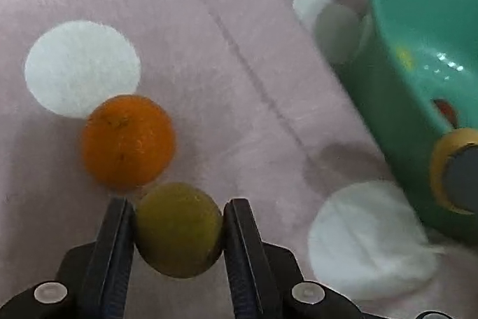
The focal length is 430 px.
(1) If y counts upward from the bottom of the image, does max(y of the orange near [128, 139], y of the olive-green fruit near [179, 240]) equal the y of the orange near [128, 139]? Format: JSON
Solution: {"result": "yes"}
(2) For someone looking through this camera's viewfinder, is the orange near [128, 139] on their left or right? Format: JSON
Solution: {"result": "left"}
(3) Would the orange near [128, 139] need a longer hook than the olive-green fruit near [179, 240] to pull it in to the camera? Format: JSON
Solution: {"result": "yes"}
